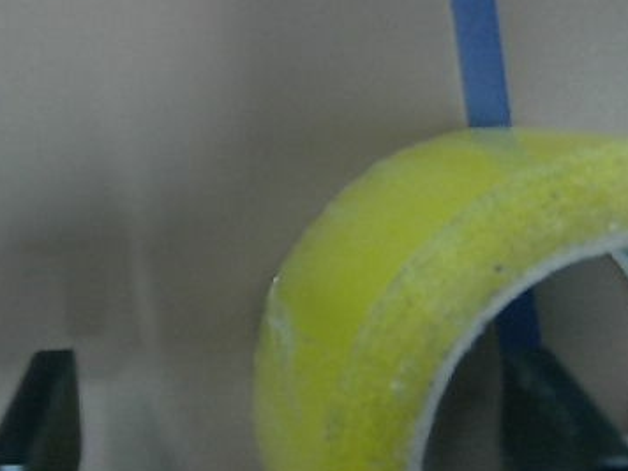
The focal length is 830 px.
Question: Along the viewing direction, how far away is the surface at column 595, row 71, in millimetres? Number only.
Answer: 190

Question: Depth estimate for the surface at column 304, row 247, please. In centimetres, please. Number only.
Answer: 17.0

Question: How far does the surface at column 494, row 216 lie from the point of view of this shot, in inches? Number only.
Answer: 5.2

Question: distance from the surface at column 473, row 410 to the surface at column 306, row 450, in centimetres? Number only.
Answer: 6.7

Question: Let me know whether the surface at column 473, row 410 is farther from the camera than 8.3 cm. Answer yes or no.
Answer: yes

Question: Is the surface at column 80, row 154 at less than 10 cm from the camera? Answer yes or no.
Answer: no

